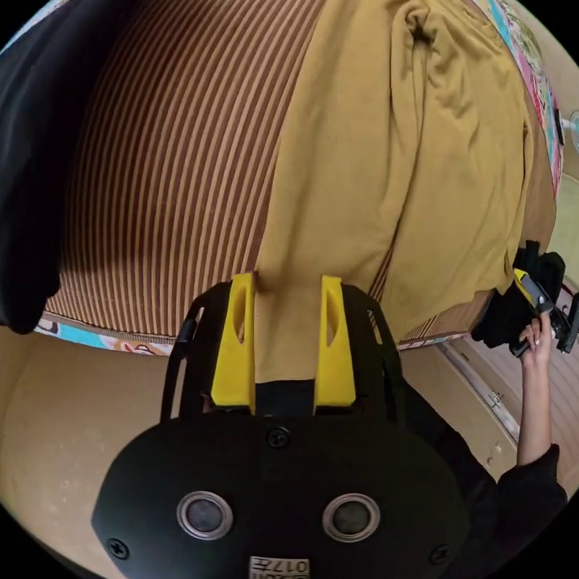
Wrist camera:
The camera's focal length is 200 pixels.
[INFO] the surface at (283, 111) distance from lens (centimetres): 8.7
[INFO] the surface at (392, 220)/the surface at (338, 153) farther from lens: surface at (392, 220)
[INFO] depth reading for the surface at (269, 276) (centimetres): 13.0
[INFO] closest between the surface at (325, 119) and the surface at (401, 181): surface at (325, 119)
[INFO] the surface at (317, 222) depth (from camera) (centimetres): 12.0
